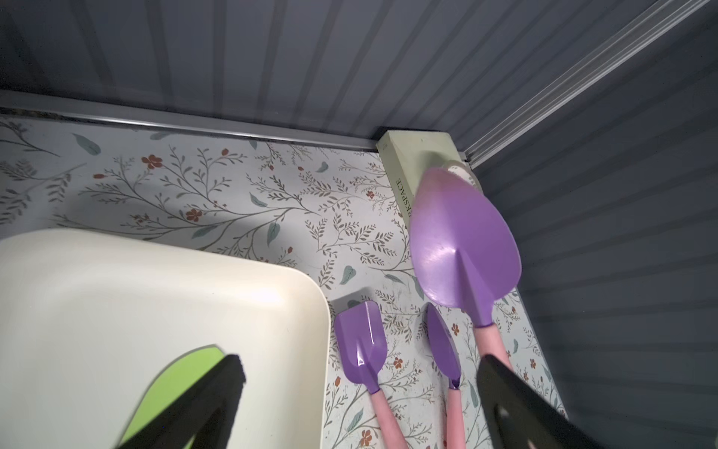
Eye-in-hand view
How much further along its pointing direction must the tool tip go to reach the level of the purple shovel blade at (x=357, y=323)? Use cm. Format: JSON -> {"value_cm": 17.3}
